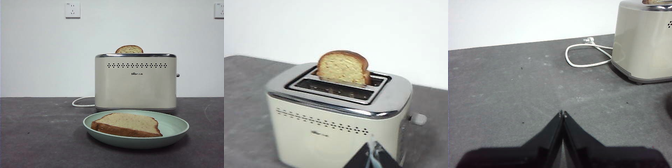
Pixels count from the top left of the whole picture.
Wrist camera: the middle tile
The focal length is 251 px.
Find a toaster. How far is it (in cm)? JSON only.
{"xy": [335, 124], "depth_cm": 38.8}
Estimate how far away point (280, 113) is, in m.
0.42
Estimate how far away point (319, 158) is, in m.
0.44
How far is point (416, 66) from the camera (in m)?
0.82
